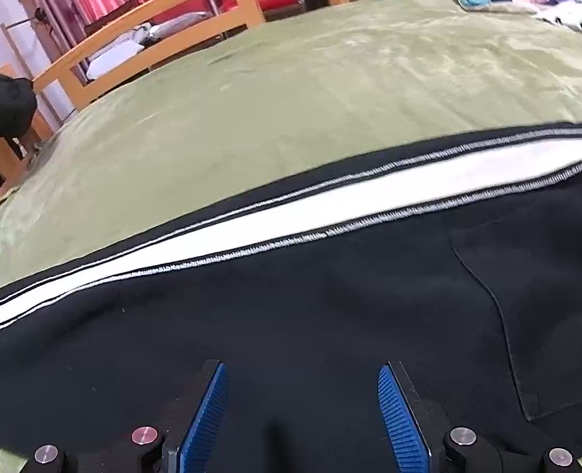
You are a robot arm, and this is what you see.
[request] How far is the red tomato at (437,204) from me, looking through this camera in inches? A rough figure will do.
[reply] I don't see any red tomato in this image.
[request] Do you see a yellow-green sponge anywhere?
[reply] No
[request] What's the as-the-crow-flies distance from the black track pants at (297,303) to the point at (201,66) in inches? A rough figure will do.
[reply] 33 in
